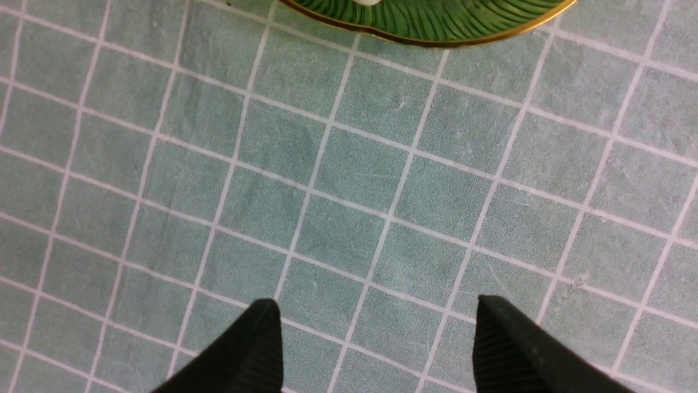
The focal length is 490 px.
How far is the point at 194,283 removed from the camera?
0.302m

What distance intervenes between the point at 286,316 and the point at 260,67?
14.7 centimetres

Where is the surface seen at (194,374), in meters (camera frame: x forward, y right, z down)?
(0.083, -0.027, 0.028)

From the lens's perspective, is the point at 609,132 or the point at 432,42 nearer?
the point at 432,42

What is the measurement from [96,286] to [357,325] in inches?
6.50

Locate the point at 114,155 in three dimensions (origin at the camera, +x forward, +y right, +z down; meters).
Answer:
(0.299, -0.147, -0.030)

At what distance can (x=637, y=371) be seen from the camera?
27.8cm

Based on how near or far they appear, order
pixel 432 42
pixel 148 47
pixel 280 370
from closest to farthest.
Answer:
pixel 280 370, pixel 432 42, pixel 148 47

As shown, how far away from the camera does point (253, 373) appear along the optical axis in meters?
0.095

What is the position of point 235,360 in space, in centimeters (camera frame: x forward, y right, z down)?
(8.7, -2.2, 2.7)

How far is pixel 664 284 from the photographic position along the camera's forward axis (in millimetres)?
272

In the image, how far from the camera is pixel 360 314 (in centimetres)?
29.2

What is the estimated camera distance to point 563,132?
0.270 metres

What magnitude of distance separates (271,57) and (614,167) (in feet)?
0.650

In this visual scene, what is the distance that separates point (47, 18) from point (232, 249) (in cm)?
17.5

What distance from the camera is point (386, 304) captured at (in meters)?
0.288

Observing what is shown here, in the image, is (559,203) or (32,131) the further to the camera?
(32,131)

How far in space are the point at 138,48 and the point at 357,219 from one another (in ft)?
0.531

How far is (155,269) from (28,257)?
85mm

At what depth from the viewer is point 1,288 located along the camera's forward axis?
31.9cm

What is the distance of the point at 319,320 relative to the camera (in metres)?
0.295

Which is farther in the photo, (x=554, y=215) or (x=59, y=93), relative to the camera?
(x=59, y=93)

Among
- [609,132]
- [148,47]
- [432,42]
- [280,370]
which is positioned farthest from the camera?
[148,47]
